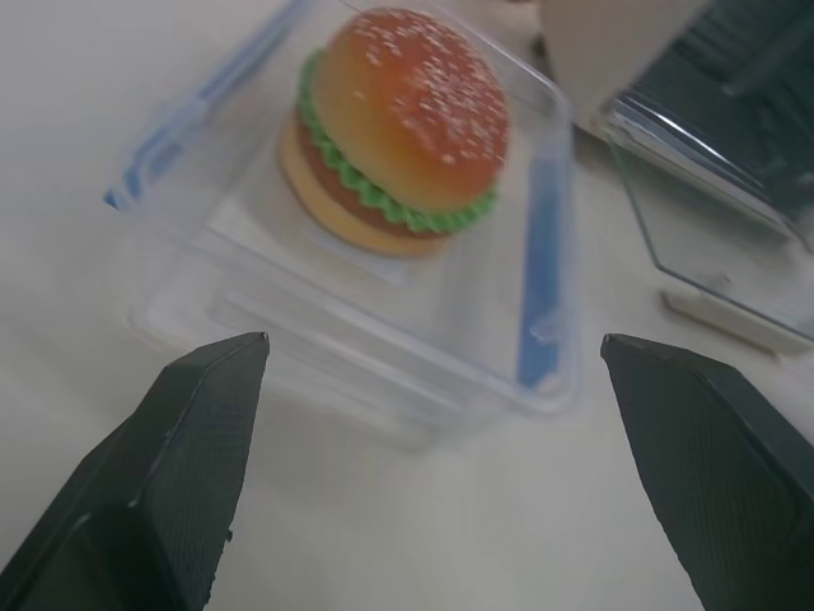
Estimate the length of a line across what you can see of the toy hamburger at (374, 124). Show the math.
Physical span: about 8.8 cm
Endpoints: (298, 101), (502, 164)
Span in pixels = sqrt((502 - 298)^2 + (164 - 101)^2) = 214 px
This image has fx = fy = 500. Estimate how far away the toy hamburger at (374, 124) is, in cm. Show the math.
Depth = focal length * physical span / span in pixels = 500 * 8.8 / 214 = 20.6 cm
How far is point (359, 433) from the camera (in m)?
0.175
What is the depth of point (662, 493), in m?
0.079
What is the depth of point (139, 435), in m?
0.062
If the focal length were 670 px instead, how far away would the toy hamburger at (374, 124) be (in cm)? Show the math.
Depth = focal length * physical span / span in pixels = 670 * 8.8 / 214 = 27.6 cm
